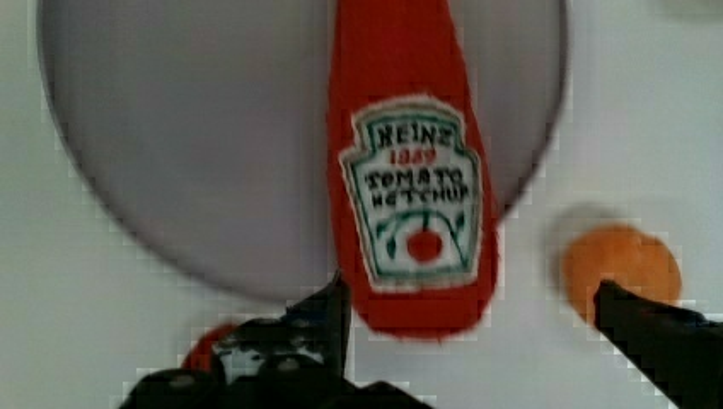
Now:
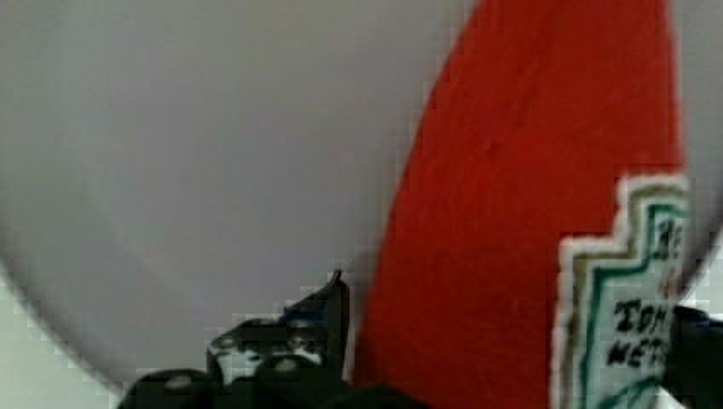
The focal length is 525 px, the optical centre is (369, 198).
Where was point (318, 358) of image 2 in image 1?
on the gripper
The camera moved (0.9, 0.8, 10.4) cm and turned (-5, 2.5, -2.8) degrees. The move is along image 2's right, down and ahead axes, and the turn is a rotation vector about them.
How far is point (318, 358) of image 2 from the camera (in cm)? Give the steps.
In image 1: it moves with the camera, so can't triangulate
Depth: about 10.8 cm
